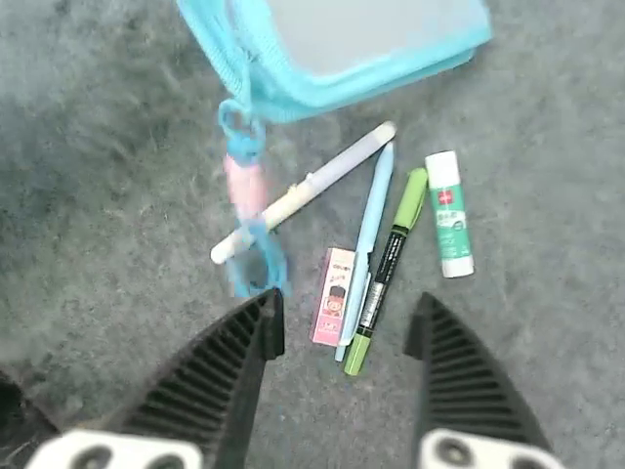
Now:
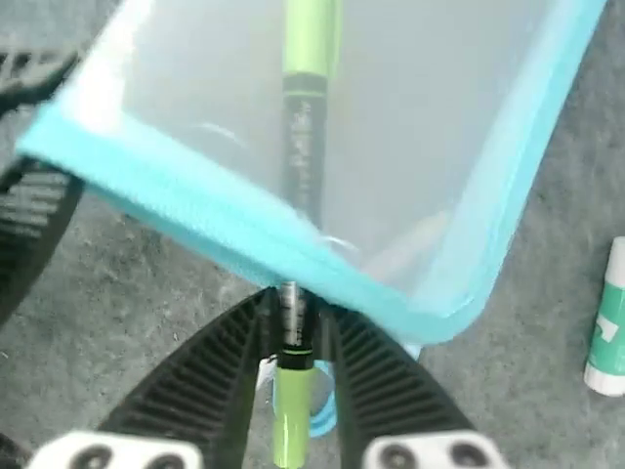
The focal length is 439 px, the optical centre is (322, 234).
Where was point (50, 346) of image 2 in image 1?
[44, 221]
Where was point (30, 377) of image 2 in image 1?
[14, 253]
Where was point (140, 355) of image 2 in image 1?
[129, 235]
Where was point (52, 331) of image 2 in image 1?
[49, 205]
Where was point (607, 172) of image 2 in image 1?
[491, 109]
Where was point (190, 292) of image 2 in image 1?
[185, 176]
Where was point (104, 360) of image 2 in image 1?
[94, 236]
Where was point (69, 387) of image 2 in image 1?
[52, 265]
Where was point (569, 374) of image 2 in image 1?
[487, 268]
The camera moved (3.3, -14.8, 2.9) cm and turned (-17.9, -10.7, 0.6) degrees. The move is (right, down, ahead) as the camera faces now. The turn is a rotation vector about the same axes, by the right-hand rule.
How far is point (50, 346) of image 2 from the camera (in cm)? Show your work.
Match in image 1: (44, 221)
Lens distortion: small
Without the rotation = (44, 221) rotated by (17.9, 10.7, -0.6) degrees = (136, 88)
Parallax in y = 88 - 346 = -258 px
Pixels from centre = 88 - 234 = -146 px
Depth = (focal length * move down - pixels from centre * move ahead) / parallax = (439 * (-14.8) - (-146) * 2.9) / (-258) = (-6497.2 - (-423.4)) / (-258) = -6073.8 / (-258) = 23.5 cm
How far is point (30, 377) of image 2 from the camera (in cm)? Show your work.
Match in image 1: (14, 253)
Lens distortion: small
Without the rotation = (14, 253) rotated by (17.9, 10.7, -0.6) degrees = (115, 121)
Parallax in y = 121 - 377 = -256 px
Pixels from centre = 121 - 234 = -113 px
Depth = (focal length * move down - pixels from centre * move ahead) / parallax = (439 * (-14.8) - (-113) * 2.9) / (-256) = (-6497.2 - (-327.7)) / (-256) = -6169.5 / (-256) = 24.1 cm
